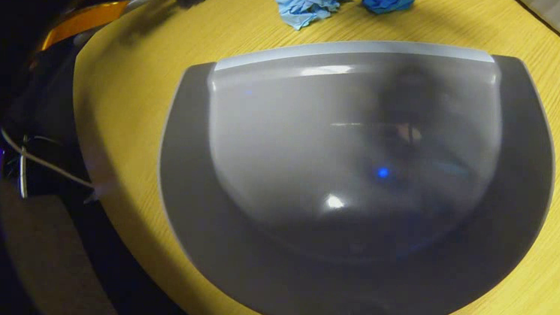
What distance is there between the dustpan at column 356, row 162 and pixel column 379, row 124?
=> 2.7cm
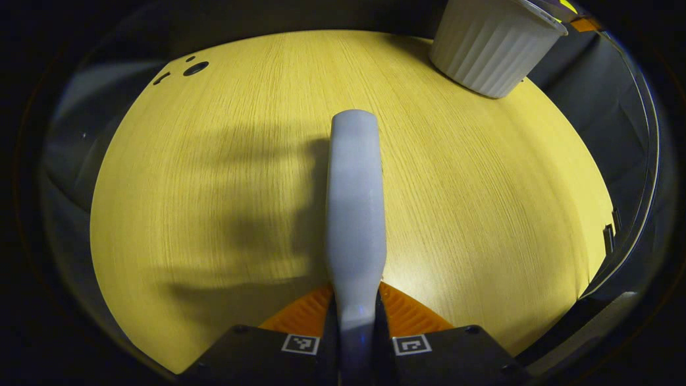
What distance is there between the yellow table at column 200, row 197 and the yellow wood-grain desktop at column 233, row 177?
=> 4.0cm
